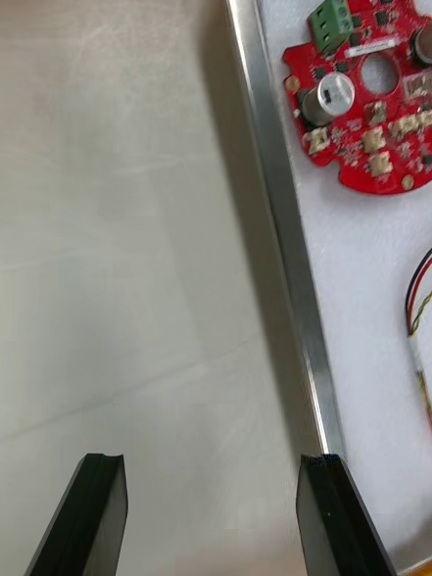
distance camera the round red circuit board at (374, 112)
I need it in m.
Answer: The depth is 0.163 m.
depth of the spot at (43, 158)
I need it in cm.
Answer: That's 14.6 cm.
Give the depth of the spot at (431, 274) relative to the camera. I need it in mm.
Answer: About 216 mm from the camera.
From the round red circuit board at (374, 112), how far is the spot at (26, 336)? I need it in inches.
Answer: Close to 6.9 in.
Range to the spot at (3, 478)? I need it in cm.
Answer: It's roughly 17.3 cm from the lens.
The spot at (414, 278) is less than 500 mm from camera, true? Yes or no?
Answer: Yes
